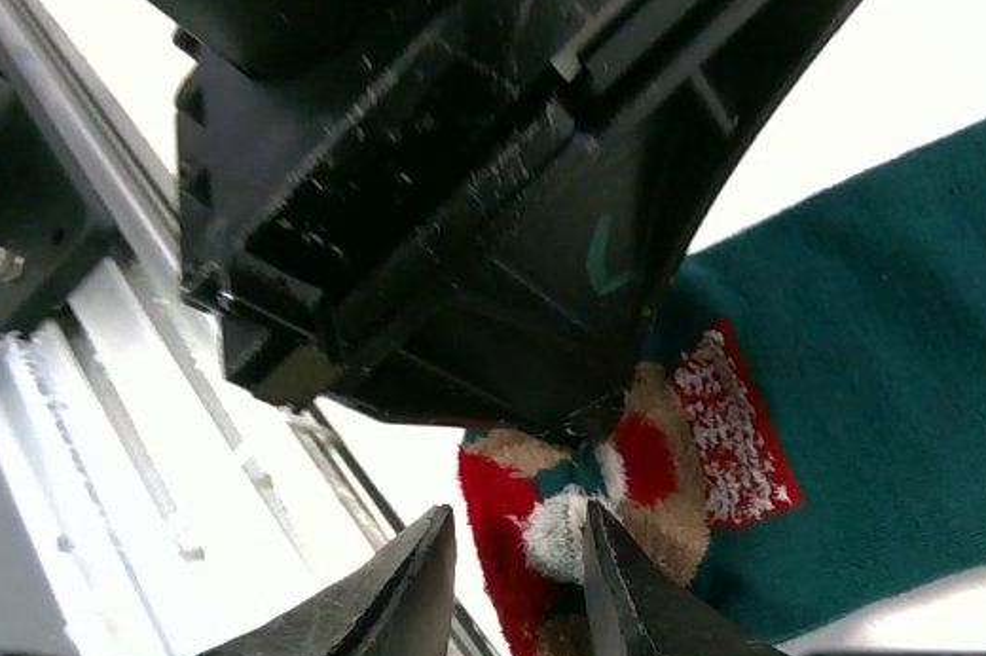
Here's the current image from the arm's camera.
Question: Left or right of the gripper: the fabric at (878,406)?
Answer: From what I can see, right.

Question: Tell me whether the jaws would still fall short of the fabric at (878,406) once pushed 1 inch along their axis.
Answer: no

